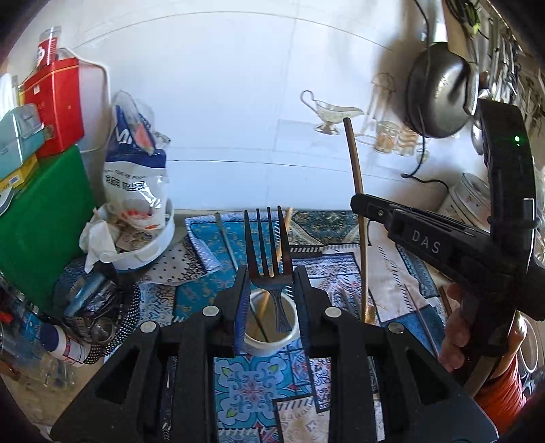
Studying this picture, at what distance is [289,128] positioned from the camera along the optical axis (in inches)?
14.46

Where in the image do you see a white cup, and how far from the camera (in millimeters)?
(270, 346), 229 millimeters

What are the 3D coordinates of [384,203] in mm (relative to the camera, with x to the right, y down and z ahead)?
(85, -12, 144)

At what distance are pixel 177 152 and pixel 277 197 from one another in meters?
0.238

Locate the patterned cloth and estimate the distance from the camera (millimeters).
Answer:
[252,385], 250 millimeters

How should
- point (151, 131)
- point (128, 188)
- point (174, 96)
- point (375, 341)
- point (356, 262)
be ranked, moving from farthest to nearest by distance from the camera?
1. point (356, 262)
2. point (174, 96)
3. point (128, 188)
4. point (151, 131)
5. point (375, 341)

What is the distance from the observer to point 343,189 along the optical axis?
1.553 feet

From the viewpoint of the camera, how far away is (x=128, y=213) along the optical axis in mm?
300

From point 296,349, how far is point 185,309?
0.209m

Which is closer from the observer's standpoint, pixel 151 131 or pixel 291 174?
pixel 151 131

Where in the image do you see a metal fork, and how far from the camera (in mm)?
(272, 280), 126 mm

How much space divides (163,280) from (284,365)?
0.850ft

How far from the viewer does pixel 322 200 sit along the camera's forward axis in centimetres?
48.9

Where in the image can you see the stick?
(357,177)

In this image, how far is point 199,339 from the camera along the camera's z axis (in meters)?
0.062

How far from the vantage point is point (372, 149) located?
1.336 feet

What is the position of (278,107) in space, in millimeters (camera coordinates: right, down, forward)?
(9, -200, 337)

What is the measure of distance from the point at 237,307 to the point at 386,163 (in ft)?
1.574

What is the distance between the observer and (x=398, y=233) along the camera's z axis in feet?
0.345

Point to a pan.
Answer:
(439, 95)

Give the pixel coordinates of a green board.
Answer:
(40, 224)

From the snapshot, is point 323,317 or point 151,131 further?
point 151,131

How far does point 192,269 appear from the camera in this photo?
0.394 meters
